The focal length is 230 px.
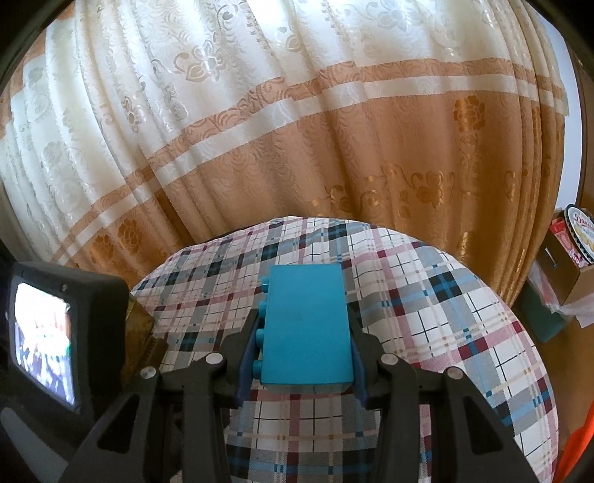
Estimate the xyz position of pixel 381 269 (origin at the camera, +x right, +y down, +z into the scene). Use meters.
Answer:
(0.071, 0.012, 0.187)

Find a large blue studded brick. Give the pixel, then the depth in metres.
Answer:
(306,323), 0.098 metres

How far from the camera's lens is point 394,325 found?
145 mm

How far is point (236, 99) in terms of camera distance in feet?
0.869

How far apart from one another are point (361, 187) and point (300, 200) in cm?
10.4

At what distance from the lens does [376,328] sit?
0.151m

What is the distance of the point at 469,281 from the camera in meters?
0.140

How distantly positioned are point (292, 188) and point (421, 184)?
26.7 centimetres

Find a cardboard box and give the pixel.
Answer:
(572,268)

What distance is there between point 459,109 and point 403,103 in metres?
0.143

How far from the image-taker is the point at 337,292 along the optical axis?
10.8 cm

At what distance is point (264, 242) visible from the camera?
0.942 ft

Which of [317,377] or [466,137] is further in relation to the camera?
[466,137]

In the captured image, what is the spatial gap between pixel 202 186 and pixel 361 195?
0.266 m

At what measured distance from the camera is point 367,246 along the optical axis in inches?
8.45

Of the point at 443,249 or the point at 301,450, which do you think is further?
the point at 443,249

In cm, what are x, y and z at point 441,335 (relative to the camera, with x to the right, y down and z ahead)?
(9.4, 5.2, 12.3)

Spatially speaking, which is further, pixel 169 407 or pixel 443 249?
pixel 443 249

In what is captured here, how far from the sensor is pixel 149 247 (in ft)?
1.588
